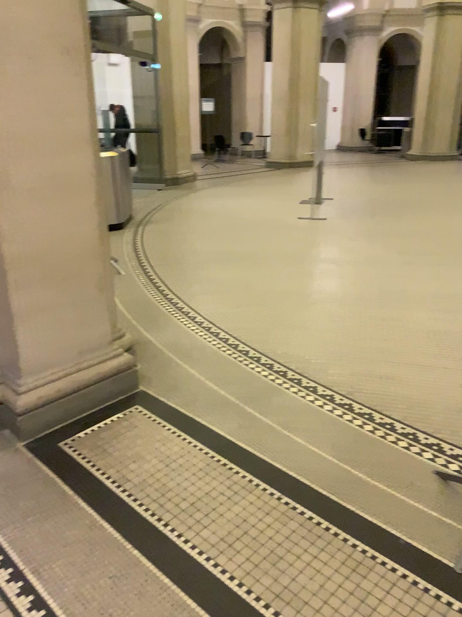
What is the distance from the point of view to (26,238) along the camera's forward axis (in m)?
2.41

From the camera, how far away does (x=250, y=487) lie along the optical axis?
2221 millimetres

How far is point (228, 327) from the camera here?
12.6ft

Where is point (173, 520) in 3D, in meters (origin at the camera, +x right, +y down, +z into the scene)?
(-0.22, 0.87, 2.03)

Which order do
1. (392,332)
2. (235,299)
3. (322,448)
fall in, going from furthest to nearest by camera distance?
(235,299)
(392,332)
(322,448)

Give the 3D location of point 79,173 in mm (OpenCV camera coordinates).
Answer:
(-740, -629, 2512)

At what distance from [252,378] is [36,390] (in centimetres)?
125

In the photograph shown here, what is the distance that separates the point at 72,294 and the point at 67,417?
65 centimetres

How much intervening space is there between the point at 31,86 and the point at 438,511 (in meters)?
2.48

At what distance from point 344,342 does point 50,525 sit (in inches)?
88.8

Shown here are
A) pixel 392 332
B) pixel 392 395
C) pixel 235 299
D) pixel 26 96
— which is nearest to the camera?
pixel 26 96

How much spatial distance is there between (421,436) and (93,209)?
200 cm

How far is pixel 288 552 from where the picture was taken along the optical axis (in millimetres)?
1883

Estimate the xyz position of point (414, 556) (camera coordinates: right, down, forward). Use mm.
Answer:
(667, 924, 1856)

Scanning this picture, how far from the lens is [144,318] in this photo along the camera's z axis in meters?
4.05

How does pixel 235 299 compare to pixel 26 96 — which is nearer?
pixel 26 96

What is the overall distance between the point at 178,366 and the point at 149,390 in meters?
0.33

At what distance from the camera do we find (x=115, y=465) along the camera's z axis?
235cm

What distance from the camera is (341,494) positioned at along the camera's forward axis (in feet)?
7.11

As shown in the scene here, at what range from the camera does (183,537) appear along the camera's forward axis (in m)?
1.95

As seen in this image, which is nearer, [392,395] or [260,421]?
[260,421]

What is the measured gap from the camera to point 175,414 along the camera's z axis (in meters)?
2.75

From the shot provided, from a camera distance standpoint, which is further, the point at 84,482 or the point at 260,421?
the point at 260,421
